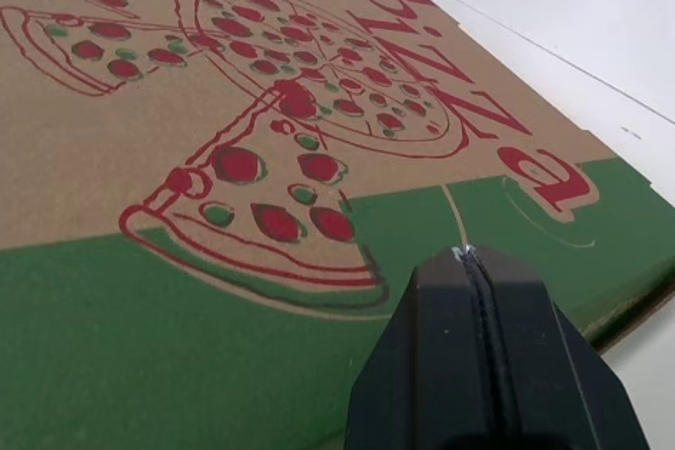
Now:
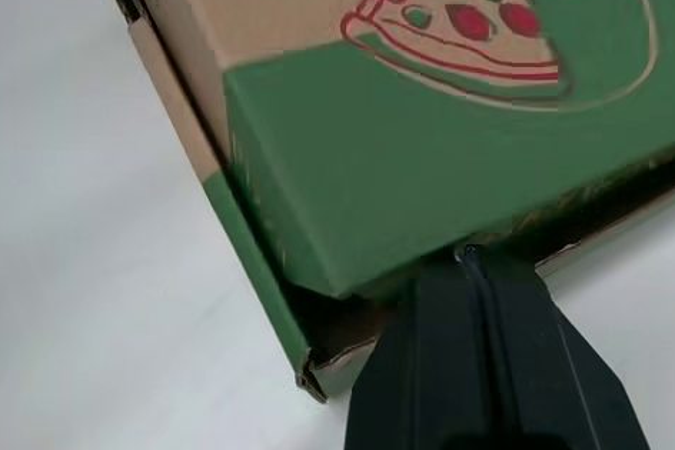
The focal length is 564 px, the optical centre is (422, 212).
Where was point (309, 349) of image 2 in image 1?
on the gripper
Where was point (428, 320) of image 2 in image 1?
on the gripper
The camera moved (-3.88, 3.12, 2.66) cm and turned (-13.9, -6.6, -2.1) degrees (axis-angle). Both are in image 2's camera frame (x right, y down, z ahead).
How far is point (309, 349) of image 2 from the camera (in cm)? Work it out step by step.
Same point in image 1: it moves with the camera, so can't triangulate
Depth by eye ≈ 9.6 cm
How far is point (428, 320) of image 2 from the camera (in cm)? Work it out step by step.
Same point in image 1: it moves with the camera, so can't triangulate
Depth by eye ≈ 7.3 cm
